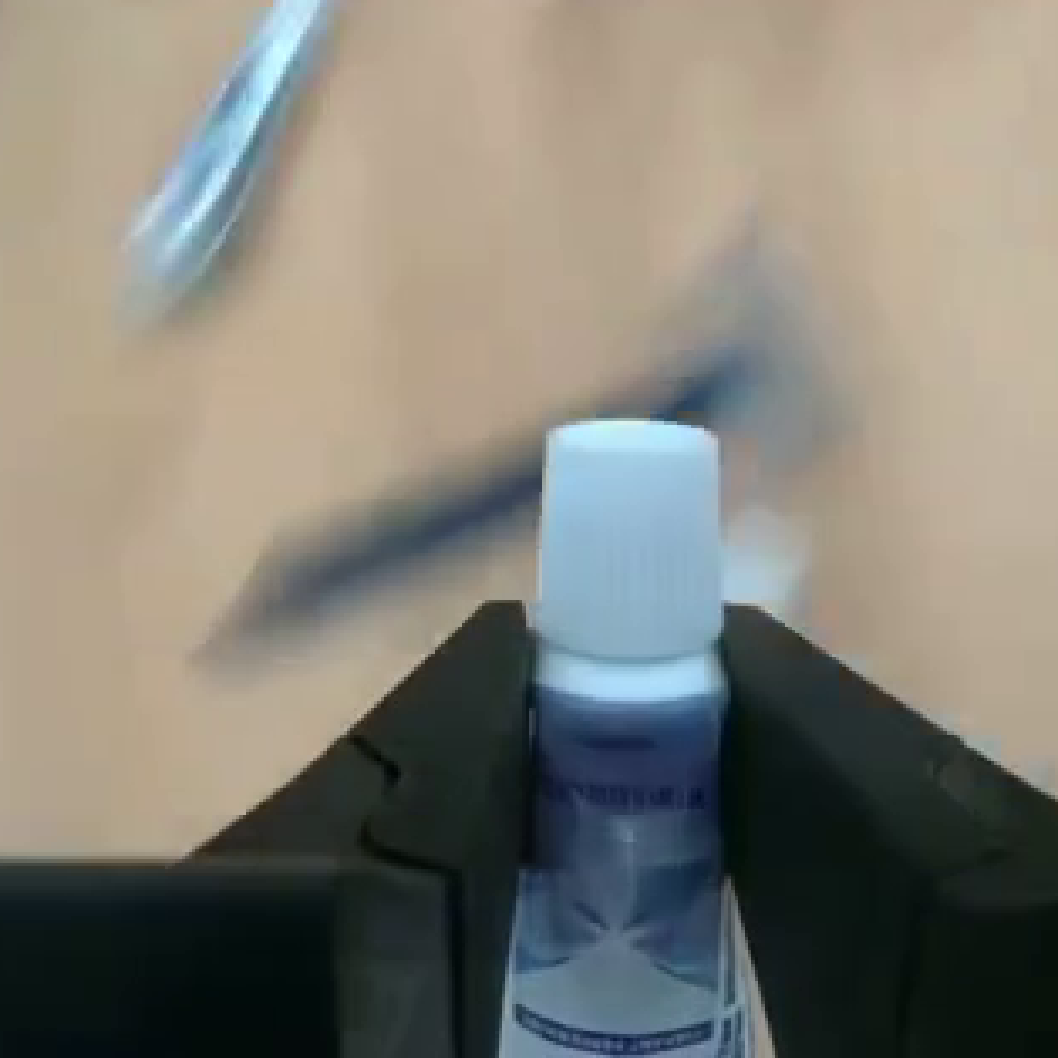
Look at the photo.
### is the cap at (x=628, y=557) thinner than 40 mm across
Write 1 for yes and 0 for no.
1

### Give the depth of the cap at (x=628, y=557) relative to the camera. No need to be exact.
95 mm.

